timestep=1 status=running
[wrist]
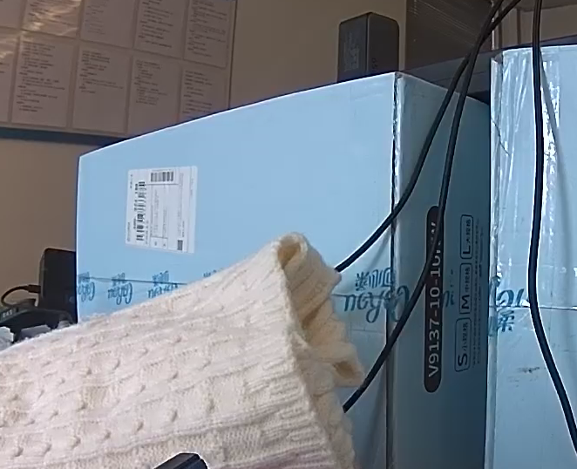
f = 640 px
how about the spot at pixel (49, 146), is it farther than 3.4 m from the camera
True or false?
False
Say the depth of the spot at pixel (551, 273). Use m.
About 0.308 m
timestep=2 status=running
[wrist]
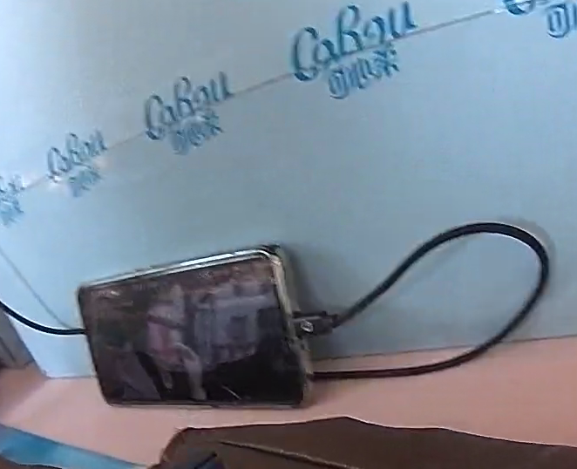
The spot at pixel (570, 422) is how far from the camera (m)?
About 0.207 m
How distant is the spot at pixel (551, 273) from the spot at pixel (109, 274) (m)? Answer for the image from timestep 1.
About 0.484 m
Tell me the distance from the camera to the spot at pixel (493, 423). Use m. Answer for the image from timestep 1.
About 0.325 m
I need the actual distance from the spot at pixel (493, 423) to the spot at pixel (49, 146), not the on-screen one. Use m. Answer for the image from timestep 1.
About 2.053 m
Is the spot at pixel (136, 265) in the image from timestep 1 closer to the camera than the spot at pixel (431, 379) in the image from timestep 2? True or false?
False
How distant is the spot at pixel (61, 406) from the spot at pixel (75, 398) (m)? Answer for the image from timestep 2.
About 0.012 m
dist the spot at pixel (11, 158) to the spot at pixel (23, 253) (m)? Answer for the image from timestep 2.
About 0.068 m
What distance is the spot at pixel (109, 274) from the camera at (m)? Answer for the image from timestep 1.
About 0.669 m
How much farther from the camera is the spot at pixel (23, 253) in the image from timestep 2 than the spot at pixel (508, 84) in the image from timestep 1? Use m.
0.079 m
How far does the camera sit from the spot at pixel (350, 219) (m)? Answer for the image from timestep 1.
About 0.408 m
